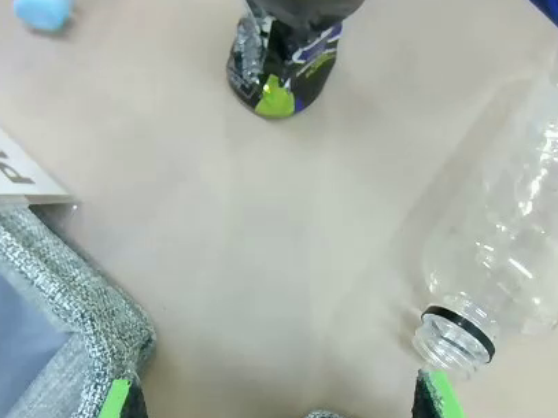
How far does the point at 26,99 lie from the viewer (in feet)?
0.822

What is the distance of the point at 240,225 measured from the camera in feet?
0.837

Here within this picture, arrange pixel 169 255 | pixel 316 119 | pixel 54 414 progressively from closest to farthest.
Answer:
pixel 54 414, pixel 169 255, pixel 316 119

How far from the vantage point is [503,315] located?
209 mm

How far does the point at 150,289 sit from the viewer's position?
0.240 m

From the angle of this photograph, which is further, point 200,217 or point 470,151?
point 470,151

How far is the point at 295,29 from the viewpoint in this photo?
0.187 meters

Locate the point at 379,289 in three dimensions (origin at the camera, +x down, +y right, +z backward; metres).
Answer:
(0.043, 0.054, -0.260)

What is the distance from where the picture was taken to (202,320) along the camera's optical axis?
0.792 feet

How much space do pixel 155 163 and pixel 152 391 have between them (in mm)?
117

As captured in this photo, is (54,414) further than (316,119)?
No

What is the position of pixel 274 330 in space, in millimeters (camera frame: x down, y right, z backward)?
(62, -2, -246)

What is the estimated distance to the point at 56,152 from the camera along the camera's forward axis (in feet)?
0.810

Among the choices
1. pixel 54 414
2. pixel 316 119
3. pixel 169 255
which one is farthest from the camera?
pixel 316 119

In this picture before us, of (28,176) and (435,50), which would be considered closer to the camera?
(28,176)

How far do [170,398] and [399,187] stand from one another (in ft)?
0.551

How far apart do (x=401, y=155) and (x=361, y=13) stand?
0.320 feet

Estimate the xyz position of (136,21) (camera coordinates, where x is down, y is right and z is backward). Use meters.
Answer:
(-0.112, -0.083, -0.271)

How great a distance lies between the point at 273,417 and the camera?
0.775ft

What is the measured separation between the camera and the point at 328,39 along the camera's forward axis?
215 millimetres

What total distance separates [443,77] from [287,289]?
16.8 cm

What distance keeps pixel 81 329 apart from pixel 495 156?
0.834ft

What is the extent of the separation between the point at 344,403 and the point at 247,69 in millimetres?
178
